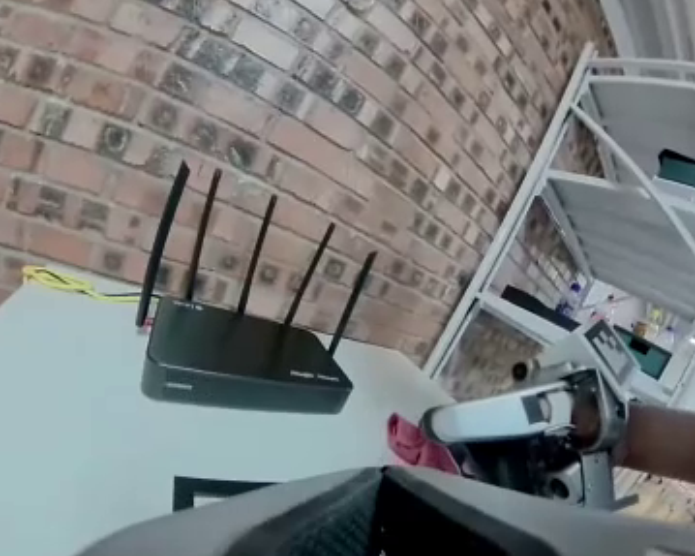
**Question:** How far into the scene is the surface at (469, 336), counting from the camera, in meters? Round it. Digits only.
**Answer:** 0.97

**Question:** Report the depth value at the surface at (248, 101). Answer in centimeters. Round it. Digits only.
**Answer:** 46

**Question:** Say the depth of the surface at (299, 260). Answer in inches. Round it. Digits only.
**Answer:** 24

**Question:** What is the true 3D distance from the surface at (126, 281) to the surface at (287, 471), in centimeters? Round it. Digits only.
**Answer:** 43

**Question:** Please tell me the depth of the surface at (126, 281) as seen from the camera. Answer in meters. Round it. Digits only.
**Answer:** 0.46

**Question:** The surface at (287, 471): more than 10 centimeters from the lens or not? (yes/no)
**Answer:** Yes

